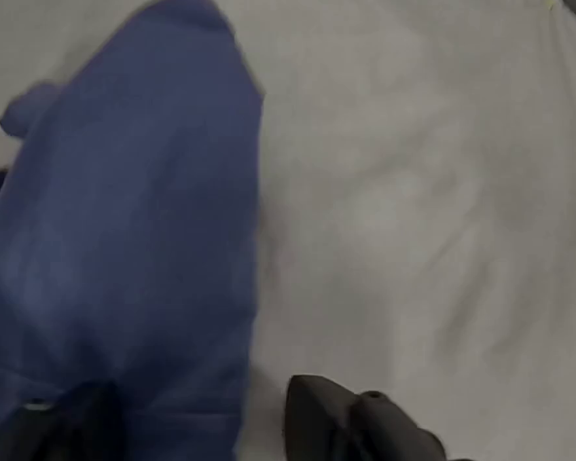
Say the depth of the spot at (483, 69).
a) 48.1in
b) 8.9in
c) 15.6in
d) 27.4in
=> b) 8.9in
How much distance lies between the spot at (515, 205) and the spot at (80, 329), point to point?
a) 8.0in
b) 16.0in
c) 22.6in
d) 11.4in
=> a) 8.0in
Which one is less deep in the scene, the spot at (482, 258) or the spot at (372, 349)?
a) the spot at (482, 258)
b) the spot at (372, 349)
=> b) the spot at (372, 349)
which one is more distant the spot at (80, 329) or the spot at (450, 238)
a) the spot at (450, 238)
b) the spot at (80, 329)
=> a) the spot at (450, 238)
What's the camera depth reading for the spot at (515, 205)?
a) 12.0in
b) 4.0in
c) 20.9in
d) 6.9in
=> d) 6.9in
Tell me the distance between the camera and the spot at (299, 399).
a) 4.2in
b) 15.8in
c) 8.2in
=> a) 4.2in
